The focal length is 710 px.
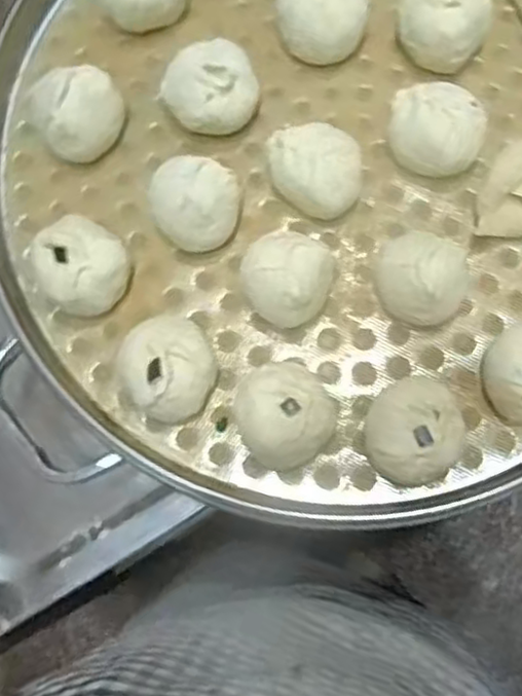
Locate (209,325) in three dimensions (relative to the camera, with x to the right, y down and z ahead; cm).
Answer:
(-3.3, -1.7, 48.6)

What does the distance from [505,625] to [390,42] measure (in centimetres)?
104.6

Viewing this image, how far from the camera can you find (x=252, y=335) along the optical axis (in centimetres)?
48.4

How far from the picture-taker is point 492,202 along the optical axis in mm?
457

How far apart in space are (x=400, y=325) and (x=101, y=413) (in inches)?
8.12

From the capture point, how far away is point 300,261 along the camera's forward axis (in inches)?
17.41

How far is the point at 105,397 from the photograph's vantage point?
485 millimetres

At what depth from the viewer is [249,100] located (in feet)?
1.589

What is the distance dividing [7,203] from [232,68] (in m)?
0.181

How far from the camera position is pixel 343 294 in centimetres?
48.8

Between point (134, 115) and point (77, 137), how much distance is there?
56 mm

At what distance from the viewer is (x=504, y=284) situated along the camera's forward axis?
478mm

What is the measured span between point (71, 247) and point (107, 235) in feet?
0.079

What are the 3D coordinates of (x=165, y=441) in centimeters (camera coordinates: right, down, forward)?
(-5.9, 5.9, 47.5)

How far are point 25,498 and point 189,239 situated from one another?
25.2 centimetres

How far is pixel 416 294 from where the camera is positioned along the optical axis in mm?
435

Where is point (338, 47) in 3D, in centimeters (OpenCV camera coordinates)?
(5.6, -21.3, 49.1)

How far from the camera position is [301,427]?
1.403ft
